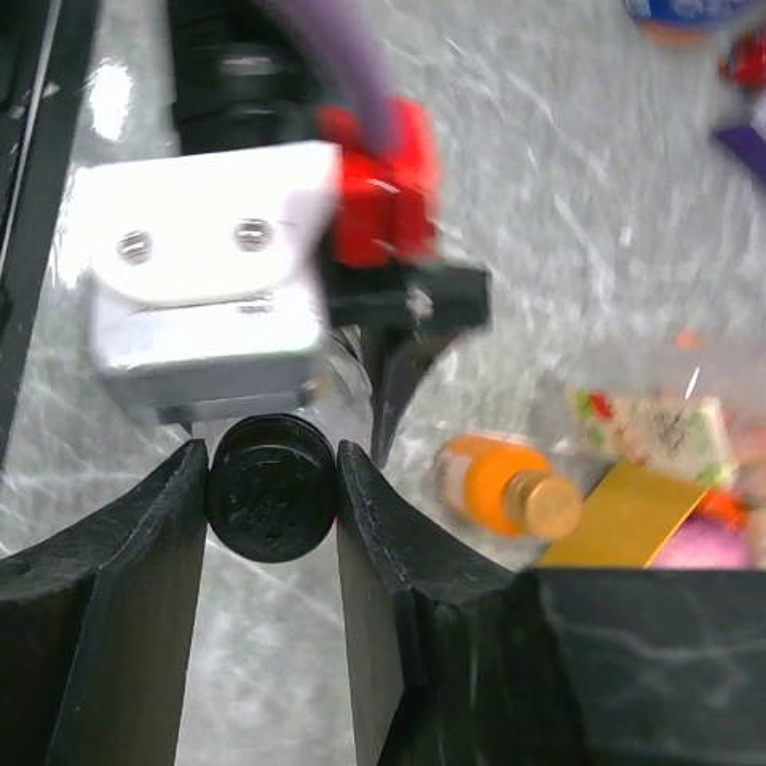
Is the black cap near column 272, row 495's pixel column index in the image lower than the bottle near column 498, row 482's?

Yes.

An arrow in the image starts at the bottle near column 498, row 482 and ends at the black cap near column 272, row 495. Ignoring vertical movement, which way does it point, left or right?

Left.

Towing the black cap near column 272, row 495 and the bottle near column 498, row 482 away from the lens together, is the black cap near column 272, row 495 the trailing one?

Yes.

